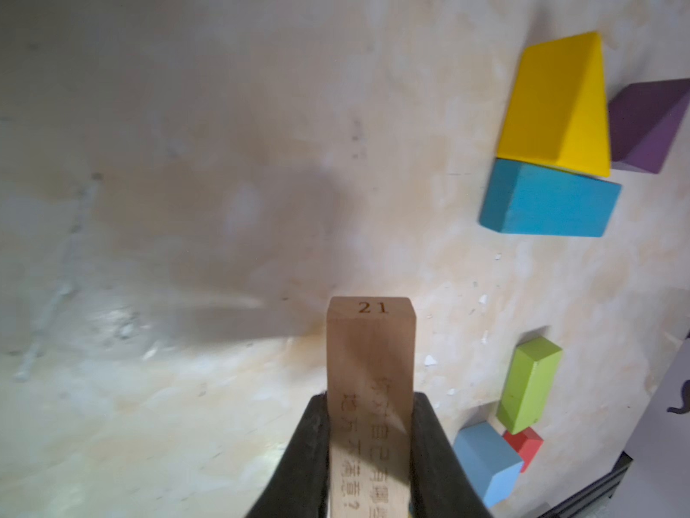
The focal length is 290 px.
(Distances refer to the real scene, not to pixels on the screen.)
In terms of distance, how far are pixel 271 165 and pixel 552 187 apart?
12.3 centimetres

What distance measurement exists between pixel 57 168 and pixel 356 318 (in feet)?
0.264

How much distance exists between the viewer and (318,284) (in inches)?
4.44

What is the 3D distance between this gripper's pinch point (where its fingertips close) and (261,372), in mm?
44

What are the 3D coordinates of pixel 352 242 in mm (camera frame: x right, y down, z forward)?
(3, -6, 112)

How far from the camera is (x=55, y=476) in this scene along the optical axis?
10.0 centimetres

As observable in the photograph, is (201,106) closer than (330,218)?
Yes

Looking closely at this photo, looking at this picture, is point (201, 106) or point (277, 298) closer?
point (201, 106)

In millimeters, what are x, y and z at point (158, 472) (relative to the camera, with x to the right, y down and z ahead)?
(-69, 74, 114)

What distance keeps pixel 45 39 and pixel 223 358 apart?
0.298 feet

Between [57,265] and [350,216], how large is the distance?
8.3 centimetres

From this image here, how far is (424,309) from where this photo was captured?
0.463ft

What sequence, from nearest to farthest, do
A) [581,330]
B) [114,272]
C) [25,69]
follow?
[25,69], [114,272], [581,330]

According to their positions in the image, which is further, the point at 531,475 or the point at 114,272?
the point at 531,475

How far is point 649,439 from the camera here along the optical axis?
0.455 m

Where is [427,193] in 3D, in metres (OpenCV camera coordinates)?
(0.035, -0.026, 0.117)

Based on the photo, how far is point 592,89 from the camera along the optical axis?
0.095 metres

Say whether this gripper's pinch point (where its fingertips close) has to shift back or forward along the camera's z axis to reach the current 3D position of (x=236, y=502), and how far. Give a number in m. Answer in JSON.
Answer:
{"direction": "forward", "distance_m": 0.039}

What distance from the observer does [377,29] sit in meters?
0.088

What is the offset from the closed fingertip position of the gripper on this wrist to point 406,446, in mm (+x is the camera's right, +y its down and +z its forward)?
(9, -4, -25)

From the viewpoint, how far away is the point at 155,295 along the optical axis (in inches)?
3.61

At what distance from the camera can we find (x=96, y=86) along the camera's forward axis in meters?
0.070

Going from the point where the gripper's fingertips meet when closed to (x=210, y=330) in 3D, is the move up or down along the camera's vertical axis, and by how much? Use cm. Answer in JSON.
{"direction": "up", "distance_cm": 2.4}

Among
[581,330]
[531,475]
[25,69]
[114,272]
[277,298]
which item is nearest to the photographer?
[25,69]

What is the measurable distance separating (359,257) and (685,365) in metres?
0.624

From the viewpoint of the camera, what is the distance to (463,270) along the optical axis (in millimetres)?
143

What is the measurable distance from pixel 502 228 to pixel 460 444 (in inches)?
5.82
